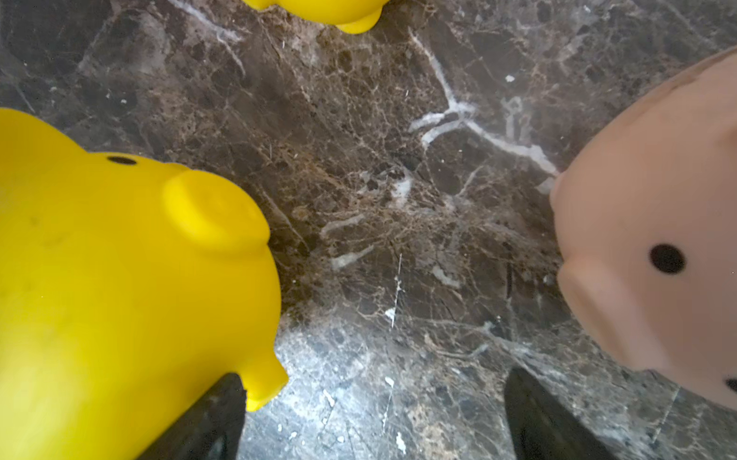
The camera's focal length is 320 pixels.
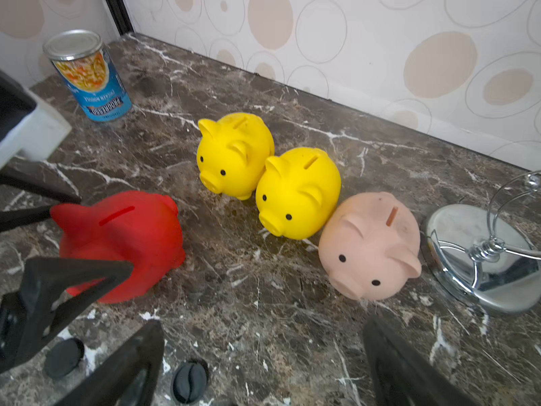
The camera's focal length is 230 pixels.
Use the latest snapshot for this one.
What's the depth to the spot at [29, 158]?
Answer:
Approx. 12.5 centimetres
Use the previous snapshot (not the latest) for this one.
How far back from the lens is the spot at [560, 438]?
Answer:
Approx. 7.1 centimetres
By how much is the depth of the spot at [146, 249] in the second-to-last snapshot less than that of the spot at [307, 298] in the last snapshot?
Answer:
20.4 centimetres
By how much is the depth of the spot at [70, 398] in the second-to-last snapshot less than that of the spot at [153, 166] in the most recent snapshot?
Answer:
30.6 centimetres
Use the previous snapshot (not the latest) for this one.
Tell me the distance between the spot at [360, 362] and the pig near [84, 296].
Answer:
Approx. 11.9 centimetres
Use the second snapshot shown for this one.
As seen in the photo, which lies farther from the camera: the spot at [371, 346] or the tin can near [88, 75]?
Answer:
The tin can near [88, 75]
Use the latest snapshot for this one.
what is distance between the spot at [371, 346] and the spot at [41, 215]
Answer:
Approx. 28.6 centimetres
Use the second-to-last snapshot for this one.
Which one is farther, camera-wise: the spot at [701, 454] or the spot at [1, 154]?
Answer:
The spot at [701, 454]
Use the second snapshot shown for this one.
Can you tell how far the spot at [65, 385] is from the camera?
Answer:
Approx. 22.6 centimetres
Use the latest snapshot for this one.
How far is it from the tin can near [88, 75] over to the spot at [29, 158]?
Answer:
Approx. 32.7 centimetres
